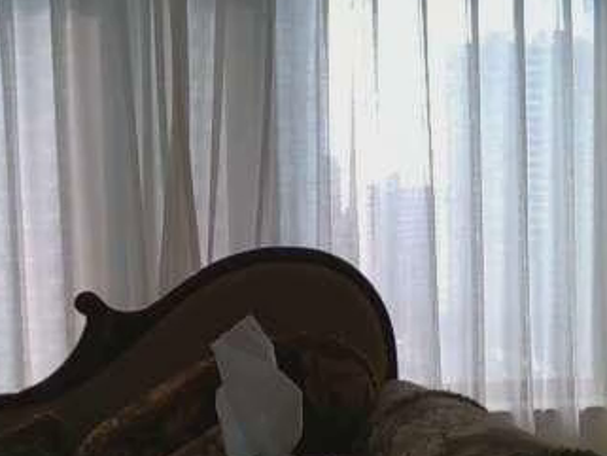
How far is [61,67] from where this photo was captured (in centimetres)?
250.0

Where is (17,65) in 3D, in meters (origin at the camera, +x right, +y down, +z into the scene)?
(-0.963, -0.549, 2.483)

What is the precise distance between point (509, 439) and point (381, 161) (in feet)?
5.196

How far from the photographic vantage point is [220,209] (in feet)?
8.501

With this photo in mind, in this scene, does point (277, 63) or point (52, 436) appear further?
point (277, 63)

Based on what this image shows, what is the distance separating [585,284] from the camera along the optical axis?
9.322 feet

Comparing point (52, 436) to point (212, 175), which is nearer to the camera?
point (52, 436)

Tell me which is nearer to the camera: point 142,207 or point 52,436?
point 52,436

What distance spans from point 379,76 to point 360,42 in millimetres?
138

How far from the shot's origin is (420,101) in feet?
9.051

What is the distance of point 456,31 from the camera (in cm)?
279.9

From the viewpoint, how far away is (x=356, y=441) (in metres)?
1.635

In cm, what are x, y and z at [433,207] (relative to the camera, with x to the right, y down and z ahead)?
(46.3, -7.0, 273.3)

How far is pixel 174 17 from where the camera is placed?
2.584 metres

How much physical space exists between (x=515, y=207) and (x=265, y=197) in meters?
0.916

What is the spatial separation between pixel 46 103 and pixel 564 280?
1961 mm

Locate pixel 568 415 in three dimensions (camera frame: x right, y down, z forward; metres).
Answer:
(0.984, 0.701, 2.793)

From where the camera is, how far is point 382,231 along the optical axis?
2.702 metres

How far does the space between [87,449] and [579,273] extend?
6.472 ft

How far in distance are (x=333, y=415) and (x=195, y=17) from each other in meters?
1.572

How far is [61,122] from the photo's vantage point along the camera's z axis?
248.4 cm
